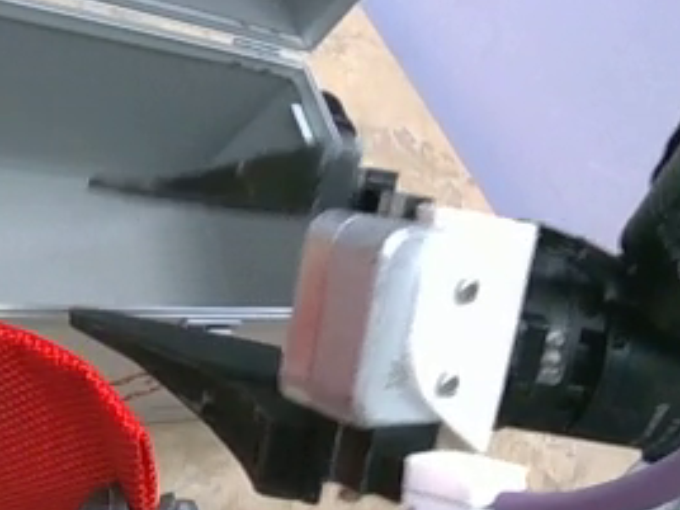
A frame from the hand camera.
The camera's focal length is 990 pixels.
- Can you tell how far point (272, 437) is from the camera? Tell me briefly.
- Estimated at 25.8 cm.
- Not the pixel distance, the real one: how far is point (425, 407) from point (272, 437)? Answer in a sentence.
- The distance is about 6.5 cm.
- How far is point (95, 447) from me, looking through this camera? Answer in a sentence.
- Its depth is about 13.4 cm.
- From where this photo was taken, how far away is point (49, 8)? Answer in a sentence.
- It's roughly 43.6 cm from the lens.
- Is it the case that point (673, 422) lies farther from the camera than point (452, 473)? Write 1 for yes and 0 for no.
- 1
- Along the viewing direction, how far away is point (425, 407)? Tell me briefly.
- About 20.6 cm.
